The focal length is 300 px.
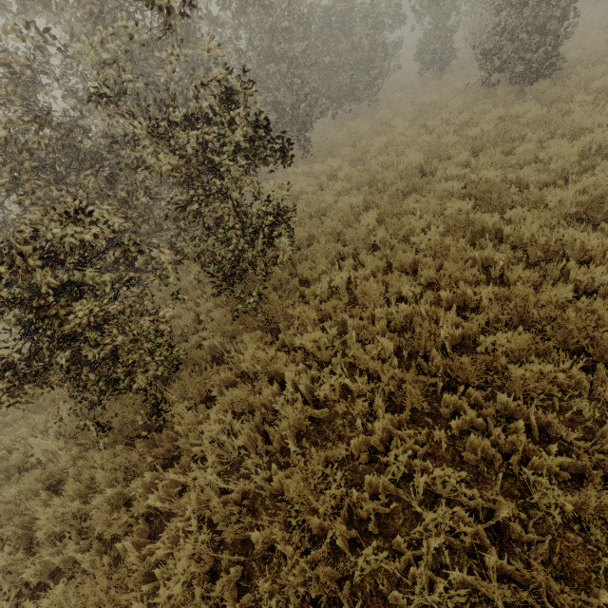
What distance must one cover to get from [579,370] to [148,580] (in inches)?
209

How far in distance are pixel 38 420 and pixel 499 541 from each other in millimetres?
6999

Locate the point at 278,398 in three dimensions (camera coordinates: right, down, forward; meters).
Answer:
(-0.34, 1.29, 4.16)

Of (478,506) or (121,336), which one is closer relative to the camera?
(478,506)

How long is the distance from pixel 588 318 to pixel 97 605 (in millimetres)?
6238

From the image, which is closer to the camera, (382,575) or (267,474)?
(382,575)

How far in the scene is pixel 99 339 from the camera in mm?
3619

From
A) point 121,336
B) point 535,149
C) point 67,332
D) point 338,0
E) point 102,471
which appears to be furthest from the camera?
point 338,0

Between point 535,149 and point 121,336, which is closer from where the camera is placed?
point 121,336

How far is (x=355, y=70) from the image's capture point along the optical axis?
47.9 feet

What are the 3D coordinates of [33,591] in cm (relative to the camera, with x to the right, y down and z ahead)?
(-319, 339, 359)

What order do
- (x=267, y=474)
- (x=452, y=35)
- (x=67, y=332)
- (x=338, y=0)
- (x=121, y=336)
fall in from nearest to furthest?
(x=67, y=332)
(x=121, y=336)
(x=267, y=474)
(x=338, y=0)
(x=452, y=35)

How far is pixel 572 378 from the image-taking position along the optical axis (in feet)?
11.2

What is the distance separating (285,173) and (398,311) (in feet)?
26.9

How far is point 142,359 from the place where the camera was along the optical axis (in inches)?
149

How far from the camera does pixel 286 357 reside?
4.66m

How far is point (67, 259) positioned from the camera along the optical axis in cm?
291

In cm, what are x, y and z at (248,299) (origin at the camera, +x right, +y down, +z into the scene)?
(-100, -8, 545)

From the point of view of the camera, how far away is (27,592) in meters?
3.56

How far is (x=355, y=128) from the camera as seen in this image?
14.4 m

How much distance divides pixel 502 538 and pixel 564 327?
2438 millimetres

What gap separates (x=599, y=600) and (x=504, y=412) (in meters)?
1.55

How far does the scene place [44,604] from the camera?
3.05 m
